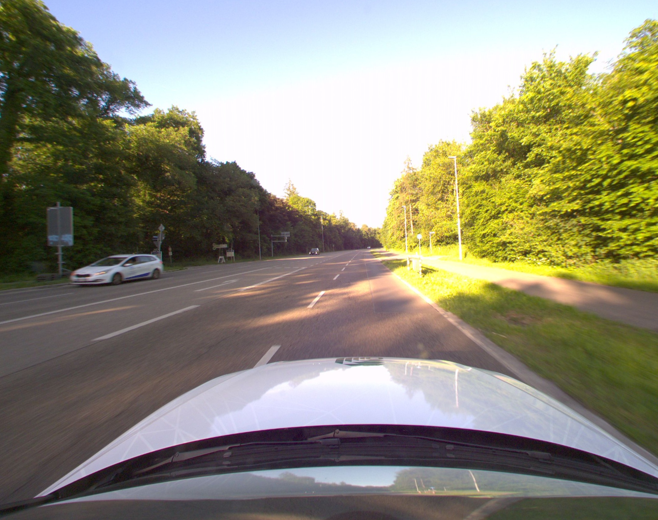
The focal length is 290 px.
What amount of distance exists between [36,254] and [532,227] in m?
29.6

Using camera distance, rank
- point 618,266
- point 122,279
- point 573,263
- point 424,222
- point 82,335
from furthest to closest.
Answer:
point 424,222, point 122,279, point 573,263, point 618,266, point 82,335

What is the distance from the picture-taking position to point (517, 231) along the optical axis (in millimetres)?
14843

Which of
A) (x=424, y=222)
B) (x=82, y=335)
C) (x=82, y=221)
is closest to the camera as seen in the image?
(x=82, y=335)

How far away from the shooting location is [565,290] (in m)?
8.37

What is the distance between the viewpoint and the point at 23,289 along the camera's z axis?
46.8 feet

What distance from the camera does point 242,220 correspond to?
42470mm

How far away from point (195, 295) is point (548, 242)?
49.4ft

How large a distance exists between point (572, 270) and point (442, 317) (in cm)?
890

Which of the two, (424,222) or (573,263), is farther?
(424,222)

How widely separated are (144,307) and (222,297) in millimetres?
2122

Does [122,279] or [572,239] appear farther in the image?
[122,279]

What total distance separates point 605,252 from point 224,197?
1631 inches

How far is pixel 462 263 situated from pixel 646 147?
14.0m

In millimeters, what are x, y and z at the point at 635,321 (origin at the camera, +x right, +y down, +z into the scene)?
(5907, 1171, 5178)

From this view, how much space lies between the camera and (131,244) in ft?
88.7

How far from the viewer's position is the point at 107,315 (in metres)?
7.91

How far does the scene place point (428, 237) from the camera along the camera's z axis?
143 feet

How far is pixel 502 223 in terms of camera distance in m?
16.9

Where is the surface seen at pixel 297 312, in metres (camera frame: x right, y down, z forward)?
(-0.71, 1.23, 7.21)

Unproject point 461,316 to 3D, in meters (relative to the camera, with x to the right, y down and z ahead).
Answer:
(2.94, 1.22, 6.24)

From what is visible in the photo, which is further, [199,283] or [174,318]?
[199,283]

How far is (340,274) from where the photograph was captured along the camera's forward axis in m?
17.5
